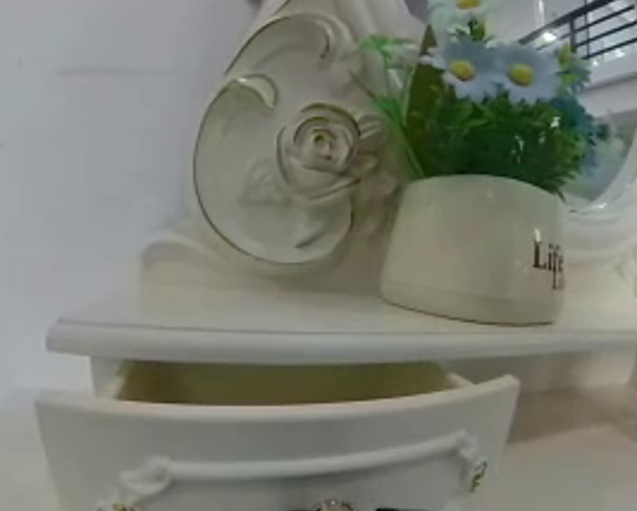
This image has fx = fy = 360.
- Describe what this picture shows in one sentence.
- A white dresser with carved rose decoration and a drawer at the front has a pale pot of blue and white daisy-like flowers on top, next to a mirror.
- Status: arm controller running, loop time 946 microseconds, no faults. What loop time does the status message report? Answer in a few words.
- 946 microseconds
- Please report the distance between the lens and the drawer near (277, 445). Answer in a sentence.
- It's roughly 9 centimetres from the lens.
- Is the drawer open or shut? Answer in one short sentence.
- The drawer is partly open.
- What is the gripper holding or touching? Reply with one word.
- Nothing
